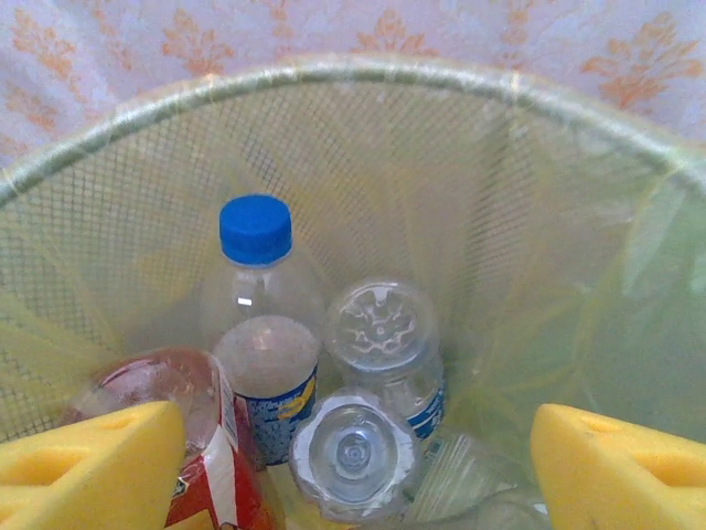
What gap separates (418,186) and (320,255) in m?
0.063

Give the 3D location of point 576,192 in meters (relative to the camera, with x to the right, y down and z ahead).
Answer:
(0.075, -0.024, 0.147)

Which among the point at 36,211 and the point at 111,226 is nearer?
the point at 36,211

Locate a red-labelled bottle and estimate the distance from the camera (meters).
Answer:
(199, 441), 0.166 meters

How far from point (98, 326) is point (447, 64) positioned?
17.8 centimetres

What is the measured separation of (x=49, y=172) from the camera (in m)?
0.153

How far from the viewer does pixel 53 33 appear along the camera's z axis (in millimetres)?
329

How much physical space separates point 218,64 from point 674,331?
316 mm

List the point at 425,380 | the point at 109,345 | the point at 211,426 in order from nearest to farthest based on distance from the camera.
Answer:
the point at 211,426, the point at 109,345, the point at 425,380

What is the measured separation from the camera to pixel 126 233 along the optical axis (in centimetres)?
18.0

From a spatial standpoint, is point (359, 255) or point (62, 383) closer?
point (62, 383)

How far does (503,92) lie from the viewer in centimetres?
14.8

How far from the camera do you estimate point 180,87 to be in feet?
0.556

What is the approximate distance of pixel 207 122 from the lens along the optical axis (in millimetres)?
180

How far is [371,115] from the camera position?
0.565 ft

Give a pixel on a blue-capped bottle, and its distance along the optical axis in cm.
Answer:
(258, 330), 19.9 cm

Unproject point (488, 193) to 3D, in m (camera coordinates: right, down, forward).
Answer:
(0.053, -0.027, 0.174)

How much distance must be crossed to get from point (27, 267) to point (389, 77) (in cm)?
14.9

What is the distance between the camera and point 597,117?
138mm
